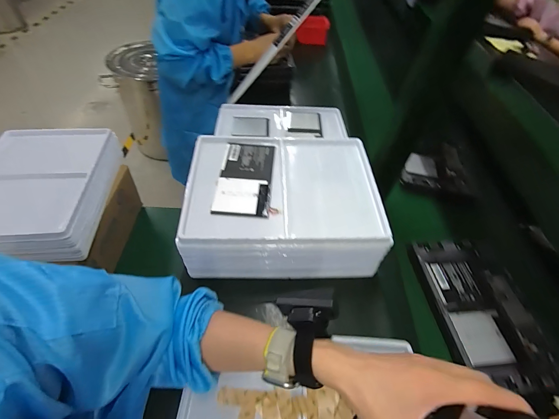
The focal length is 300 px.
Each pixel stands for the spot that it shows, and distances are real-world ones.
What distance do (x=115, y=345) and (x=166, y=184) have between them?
1.663 m

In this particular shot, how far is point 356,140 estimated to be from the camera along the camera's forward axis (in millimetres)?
588

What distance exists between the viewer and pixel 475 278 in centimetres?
53.3

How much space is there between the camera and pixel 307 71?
1.202 meters

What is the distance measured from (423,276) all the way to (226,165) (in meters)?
0.399

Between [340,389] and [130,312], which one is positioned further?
[130,312]

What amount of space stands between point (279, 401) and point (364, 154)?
0.441m

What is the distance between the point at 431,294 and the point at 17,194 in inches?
32.65

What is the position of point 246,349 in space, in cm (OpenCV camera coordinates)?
(-3.6, 15.0, 32.1)

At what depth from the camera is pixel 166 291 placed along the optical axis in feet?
1.191

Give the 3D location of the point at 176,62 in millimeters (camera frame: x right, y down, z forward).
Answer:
(-274, -390, 788)

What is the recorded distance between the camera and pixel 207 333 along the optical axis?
345mm

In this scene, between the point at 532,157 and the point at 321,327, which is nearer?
the point at 321,327

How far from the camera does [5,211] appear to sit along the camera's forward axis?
0.613 m

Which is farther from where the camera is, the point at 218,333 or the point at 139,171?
the point at 139,171

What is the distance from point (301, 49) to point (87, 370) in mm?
1219

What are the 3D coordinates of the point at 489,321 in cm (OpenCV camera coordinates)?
(33.6, 17.9, 47.8)

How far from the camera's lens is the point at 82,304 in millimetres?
287

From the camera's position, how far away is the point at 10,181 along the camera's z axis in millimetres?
629

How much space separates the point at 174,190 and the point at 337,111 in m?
1.332

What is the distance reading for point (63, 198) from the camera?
2.046ft

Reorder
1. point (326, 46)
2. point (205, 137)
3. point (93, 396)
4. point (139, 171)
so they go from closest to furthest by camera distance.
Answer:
point (93, 396) < point (205, 137) < point (326, 46) < point (139, 171)

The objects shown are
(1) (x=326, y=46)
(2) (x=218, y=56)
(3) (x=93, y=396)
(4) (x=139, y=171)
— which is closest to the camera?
(3) (x=93, y=396)
